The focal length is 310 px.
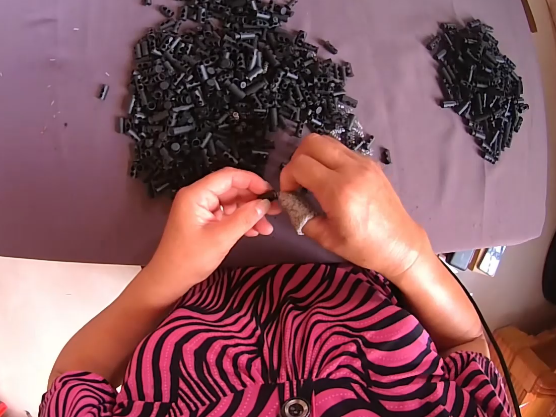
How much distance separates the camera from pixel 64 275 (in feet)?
2.937

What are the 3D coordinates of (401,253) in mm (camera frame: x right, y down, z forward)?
(103, 36, 239)

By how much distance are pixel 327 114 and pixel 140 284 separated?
24.9 centimetres

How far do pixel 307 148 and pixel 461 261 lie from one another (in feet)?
2.342

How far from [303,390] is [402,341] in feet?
0.287

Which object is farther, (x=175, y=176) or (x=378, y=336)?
(x=175, y=176)

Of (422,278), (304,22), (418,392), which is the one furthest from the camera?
(304,22)

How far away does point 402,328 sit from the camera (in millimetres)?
226

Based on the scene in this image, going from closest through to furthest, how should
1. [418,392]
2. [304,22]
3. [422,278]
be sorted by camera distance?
[418,392], [422,278], [304,22]

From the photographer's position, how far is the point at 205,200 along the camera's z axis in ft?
0.846

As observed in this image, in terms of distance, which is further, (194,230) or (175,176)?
(175,176)

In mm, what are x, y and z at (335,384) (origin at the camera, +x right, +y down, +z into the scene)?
(48, 128, 200)

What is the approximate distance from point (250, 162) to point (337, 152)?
0.356 feet

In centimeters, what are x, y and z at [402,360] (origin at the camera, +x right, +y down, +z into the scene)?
(10.4, 11.6, 20.9)

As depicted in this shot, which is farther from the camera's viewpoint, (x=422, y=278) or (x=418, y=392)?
(x=422, y=278)

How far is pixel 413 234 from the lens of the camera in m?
0.247

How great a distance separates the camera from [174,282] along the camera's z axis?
0.816 ft

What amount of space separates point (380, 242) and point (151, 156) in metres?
0.236

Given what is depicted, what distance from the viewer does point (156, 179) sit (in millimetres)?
312

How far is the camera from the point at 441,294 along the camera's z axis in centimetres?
26.8

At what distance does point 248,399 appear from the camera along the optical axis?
18.9cm

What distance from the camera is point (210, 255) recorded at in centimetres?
25.1

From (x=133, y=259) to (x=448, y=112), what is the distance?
1.389 feet
